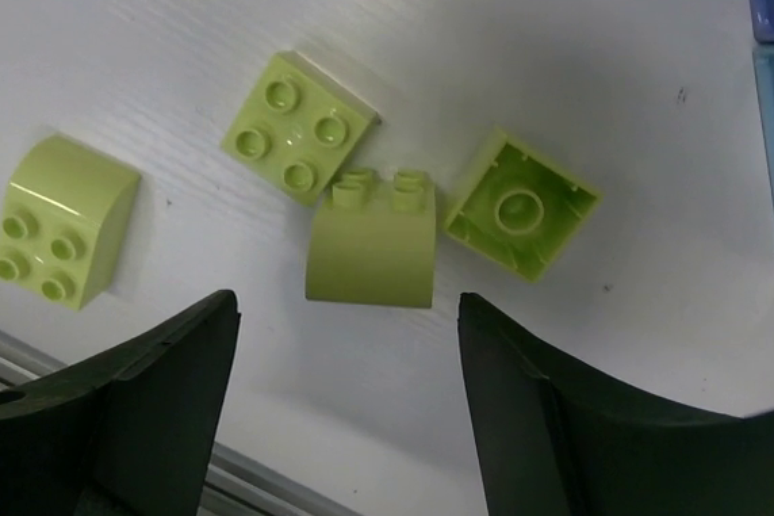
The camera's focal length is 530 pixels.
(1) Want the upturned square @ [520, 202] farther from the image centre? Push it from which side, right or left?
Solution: Left.
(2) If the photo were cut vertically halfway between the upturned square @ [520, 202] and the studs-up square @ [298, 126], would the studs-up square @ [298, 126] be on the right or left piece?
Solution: Left.
